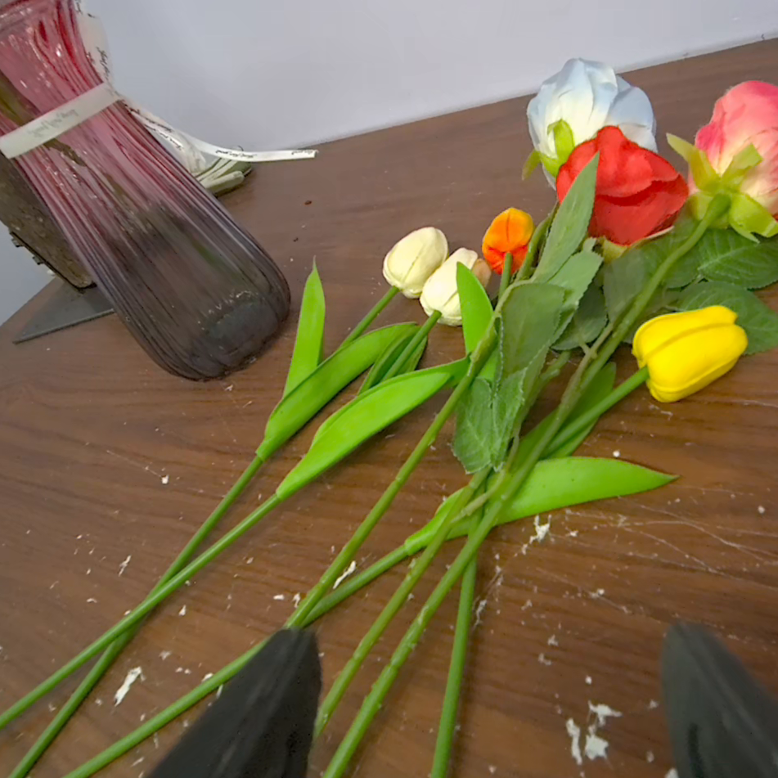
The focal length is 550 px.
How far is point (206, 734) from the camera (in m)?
0.07
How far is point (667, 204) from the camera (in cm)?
28.1
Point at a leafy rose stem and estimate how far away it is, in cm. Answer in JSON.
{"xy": [596, 359], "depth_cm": 24.9}
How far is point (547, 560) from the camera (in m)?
0.22
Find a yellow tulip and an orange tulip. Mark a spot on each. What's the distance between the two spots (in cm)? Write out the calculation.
Yellow tulip: at (689, 346), depth ≈ 22.7 cm
Orange tulip: at (509, 233), depth ≈ 32.7 cm
Offset across the image ≈ 9.0 cm
Depth offset = 32.7 - 22.7 = 10.0 cm
Total distance = √(offset across the image² + depth offset²) = √(9.0² + 10.0²) = 13.5 cm
